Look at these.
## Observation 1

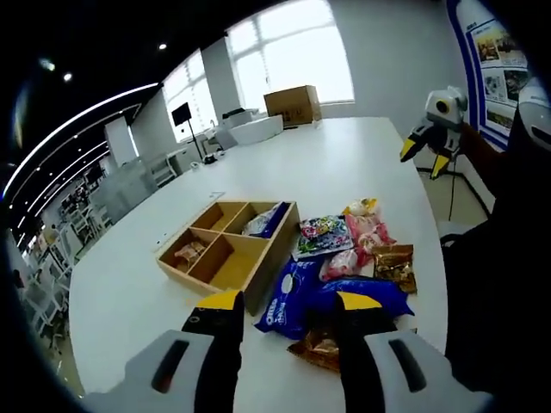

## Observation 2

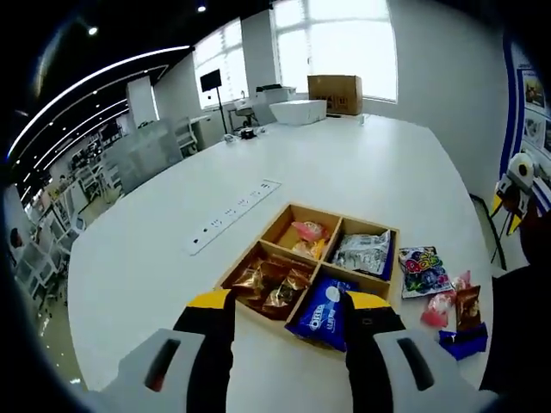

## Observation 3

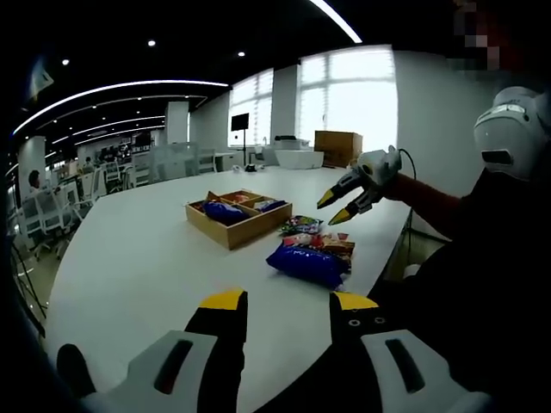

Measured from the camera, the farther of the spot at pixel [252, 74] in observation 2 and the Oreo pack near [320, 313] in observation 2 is the spot at pixel [252, 74] in observation 2.
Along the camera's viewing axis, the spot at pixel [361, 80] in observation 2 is 131.9 centimeters out.
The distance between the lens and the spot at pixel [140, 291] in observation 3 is 18.6 centimeters.
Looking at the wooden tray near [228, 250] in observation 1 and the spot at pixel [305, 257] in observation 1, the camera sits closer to the spot at pixel [305, 257] in observation 1.
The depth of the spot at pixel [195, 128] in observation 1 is 321.3 centimeters.
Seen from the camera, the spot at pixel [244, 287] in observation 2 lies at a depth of 21.3 centimeters.
